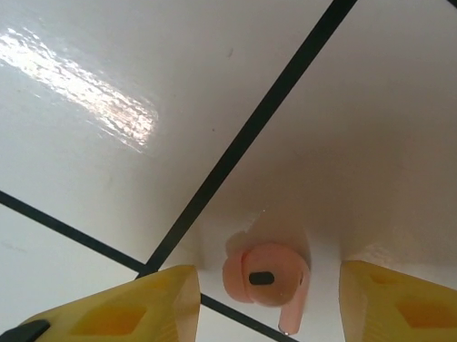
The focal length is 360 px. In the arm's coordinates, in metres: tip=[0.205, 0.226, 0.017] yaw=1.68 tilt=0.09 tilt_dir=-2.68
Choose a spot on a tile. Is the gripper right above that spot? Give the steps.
Tile: pixel (105, 19)
Where the gripper would land: (267, 282)
Gap right in the picture ~ -0.032 m
Gap up in the picture ~ 0.065 m
Picture right, in the arm's axes = (cos(yaw), sin(yaw)) = (cos(1.68), sin(1.68)) = (-0.109, 0.994)
Picture up, in the arm's axes = (-sin(yaw), cos(yaw)) = (-0.994, -0.109)
Move = gap right * picture right + gap up * picture up = -0.032 * (-0.109, 0.994) + 0.065 * (-0.994, -0.109) = (-0.061, -0.039) m
Goal = tip + move = (0.205, 0.226) + (-0.061, -0.039) = (0.144, 0.187) m
Length of the move = sqrt((-0.061)**2 + (-0.039)**2) = 0.072 m
Lined up (within 0.02 m)? 0.072 >= 0.02, so no
